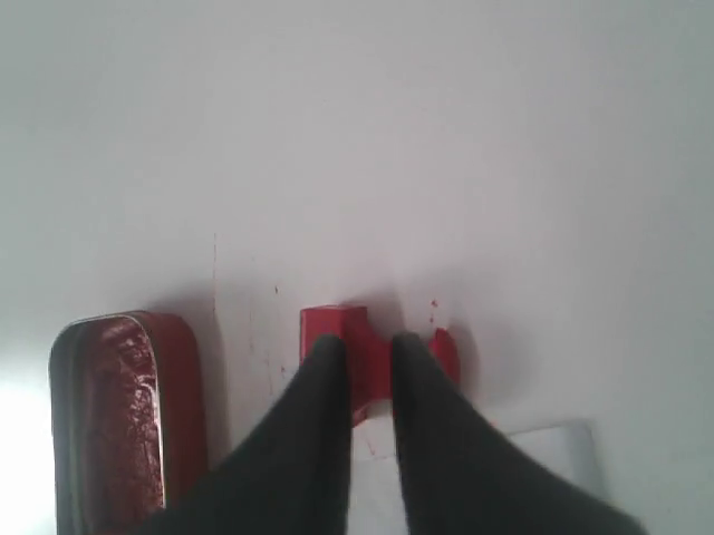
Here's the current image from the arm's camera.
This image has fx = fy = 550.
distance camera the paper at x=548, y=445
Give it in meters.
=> Around 0.165 meters
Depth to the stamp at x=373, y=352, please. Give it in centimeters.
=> Around 18.9 centimeters
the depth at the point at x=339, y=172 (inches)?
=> Around 8.4 inches
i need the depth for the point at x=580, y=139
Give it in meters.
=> Around 0.167 meters
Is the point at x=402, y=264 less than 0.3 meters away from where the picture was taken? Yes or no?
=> Yes
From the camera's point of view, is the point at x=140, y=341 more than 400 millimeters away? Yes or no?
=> No
